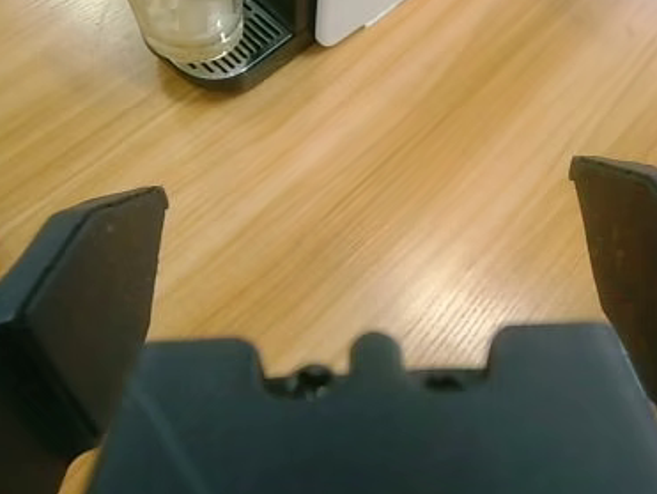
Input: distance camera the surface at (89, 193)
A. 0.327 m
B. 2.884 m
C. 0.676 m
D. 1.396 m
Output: A. 0.327 m
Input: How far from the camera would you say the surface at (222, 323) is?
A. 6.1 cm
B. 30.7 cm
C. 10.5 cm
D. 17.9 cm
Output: B. 30.7 cm
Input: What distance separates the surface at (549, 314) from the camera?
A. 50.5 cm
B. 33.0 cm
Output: B. 33.0 cm
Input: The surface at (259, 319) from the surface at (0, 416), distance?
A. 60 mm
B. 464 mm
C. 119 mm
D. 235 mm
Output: D. 235 mm
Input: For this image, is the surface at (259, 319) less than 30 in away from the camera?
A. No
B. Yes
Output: B. Yes
